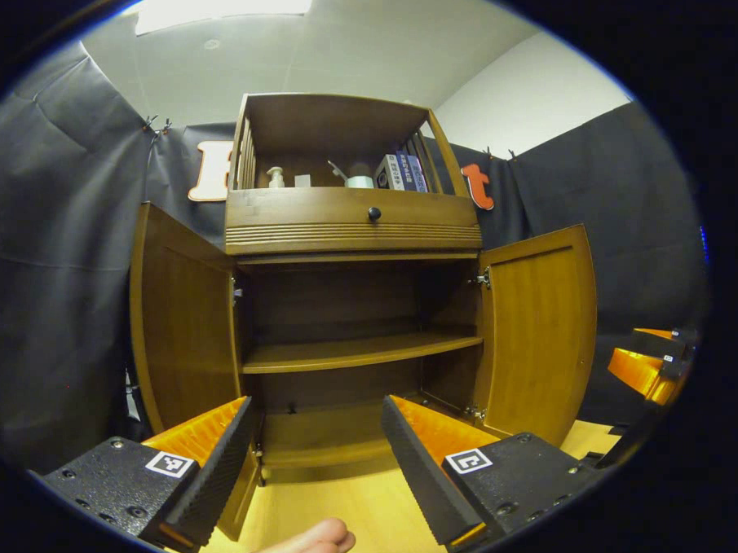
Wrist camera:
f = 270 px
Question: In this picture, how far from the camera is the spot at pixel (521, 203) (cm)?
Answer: 115 centimeters

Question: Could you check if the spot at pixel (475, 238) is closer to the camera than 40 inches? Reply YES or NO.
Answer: YES

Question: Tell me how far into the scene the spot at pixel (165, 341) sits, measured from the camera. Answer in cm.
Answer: 16 centimeters

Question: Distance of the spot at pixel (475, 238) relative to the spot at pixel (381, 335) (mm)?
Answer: 458 millimeters

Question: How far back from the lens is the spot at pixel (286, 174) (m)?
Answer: 0.78 meters

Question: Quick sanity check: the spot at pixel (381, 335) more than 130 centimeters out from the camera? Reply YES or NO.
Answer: NO

